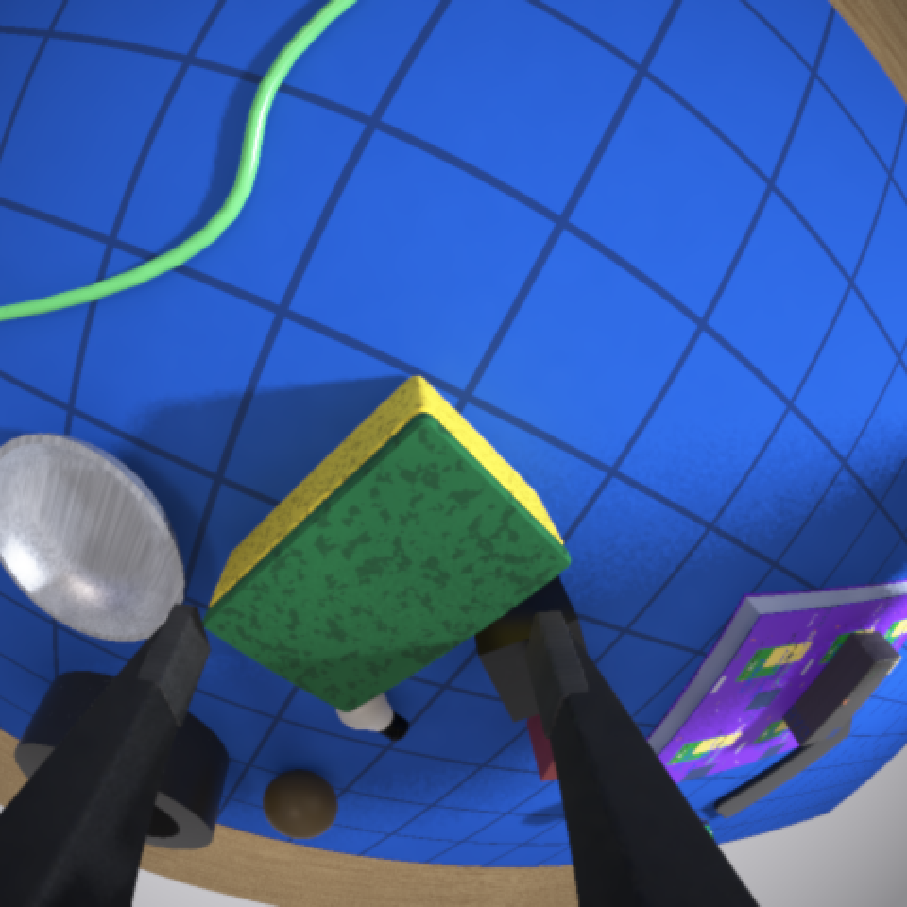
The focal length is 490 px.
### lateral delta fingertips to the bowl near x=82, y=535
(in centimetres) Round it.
11 cm to the left

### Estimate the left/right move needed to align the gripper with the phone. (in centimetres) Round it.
35 cm to the right

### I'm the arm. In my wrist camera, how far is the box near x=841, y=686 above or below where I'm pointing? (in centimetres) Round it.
9 cm down

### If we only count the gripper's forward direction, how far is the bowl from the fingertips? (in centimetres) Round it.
2 cm

